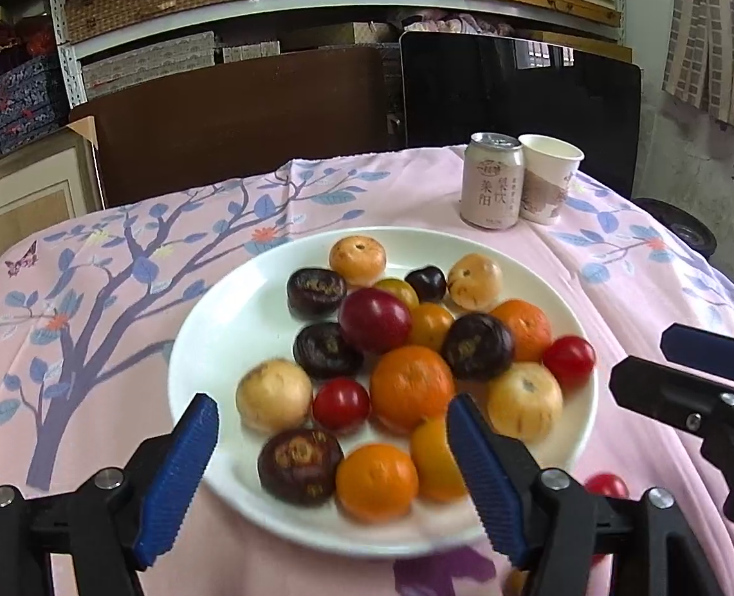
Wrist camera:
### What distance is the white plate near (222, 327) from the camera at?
About 254 millimetres

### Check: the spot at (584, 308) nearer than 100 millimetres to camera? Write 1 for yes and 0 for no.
0

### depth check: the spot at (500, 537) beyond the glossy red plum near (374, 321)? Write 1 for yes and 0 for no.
0

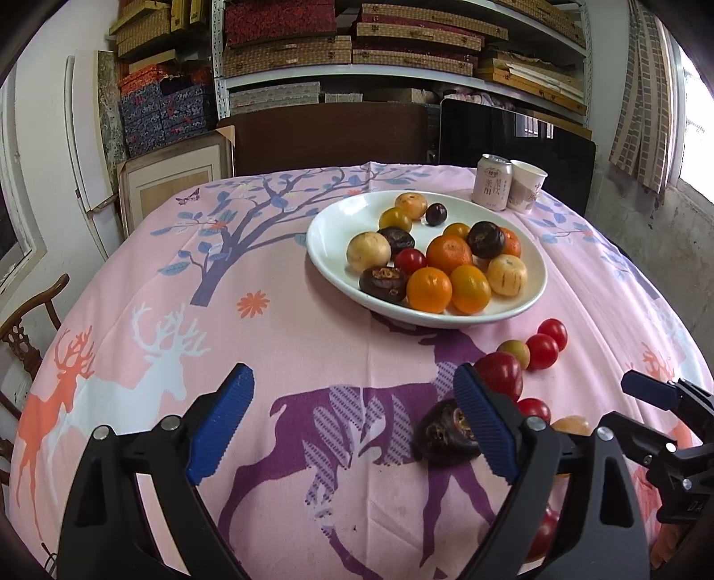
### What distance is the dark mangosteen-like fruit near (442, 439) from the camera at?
About 131 millimetres

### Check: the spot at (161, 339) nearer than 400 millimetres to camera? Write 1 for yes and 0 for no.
1

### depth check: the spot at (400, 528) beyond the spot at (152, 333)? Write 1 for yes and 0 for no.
0

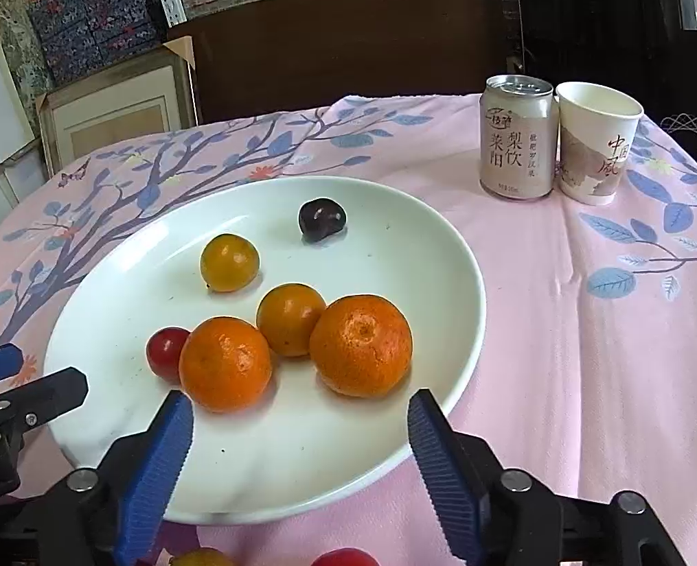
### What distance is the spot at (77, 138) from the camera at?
About 1124 millimetres

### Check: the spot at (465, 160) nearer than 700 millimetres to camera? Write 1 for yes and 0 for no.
1

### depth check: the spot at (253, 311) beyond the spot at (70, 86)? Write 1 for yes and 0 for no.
0

